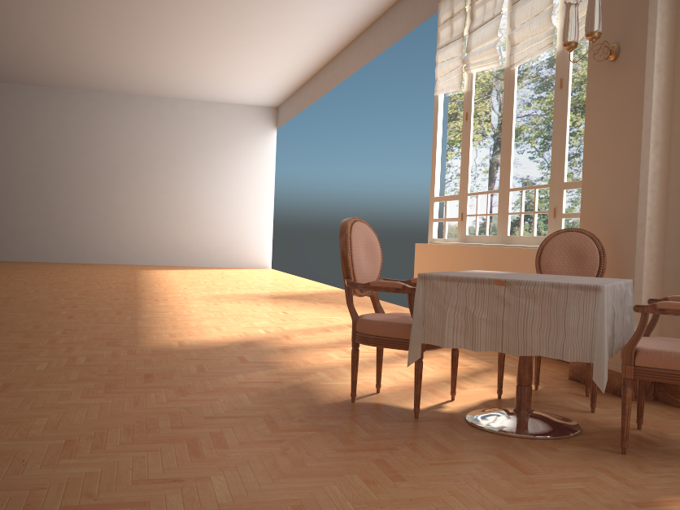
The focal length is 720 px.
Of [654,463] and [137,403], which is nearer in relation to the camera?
[654,463]

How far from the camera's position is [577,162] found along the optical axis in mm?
5365

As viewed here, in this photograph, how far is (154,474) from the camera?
2407 mm

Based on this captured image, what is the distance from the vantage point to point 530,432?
3.09 metres

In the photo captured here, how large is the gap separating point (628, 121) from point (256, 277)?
10435 mm

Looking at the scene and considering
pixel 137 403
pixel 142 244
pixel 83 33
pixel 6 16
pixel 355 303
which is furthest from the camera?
pixel 142 244

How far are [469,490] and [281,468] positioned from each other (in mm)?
653

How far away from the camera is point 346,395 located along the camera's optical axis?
375 cm

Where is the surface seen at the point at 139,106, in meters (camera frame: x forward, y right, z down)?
(16.98, -4.72, -3.50)

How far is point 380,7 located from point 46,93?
9.74 metres

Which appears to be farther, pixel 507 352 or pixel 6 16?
pixel 6 16

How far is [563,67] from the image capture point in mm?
5568

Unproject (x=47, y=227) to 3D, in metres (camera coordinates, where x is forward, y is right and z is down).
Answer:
(16.52, -6.71, -0.63)

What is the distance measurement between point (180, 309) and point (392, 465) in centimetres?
534

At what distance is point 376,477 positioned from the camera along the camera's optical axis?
8.10 feet

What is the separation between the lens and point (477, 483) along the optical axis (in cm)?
245

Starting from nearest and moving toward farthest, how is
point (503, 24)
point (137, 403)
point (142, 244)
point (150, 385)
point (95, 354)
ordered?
point (137, 403) < point (150, 385) < point (95, 354) < point (503, 24) < point (142, 244)

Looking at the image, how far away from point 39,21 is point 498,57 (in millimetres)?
7955

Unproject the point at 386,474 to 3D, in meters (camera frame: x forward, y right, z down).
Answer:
(2.51, 0.16, 0.76)

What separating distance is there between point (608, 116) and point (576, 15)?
613mm

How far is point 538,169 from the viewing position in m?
5.87

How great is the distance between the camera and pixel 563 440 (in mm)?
3053

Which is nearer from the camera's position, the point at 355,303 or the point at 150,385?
the point at 150,385
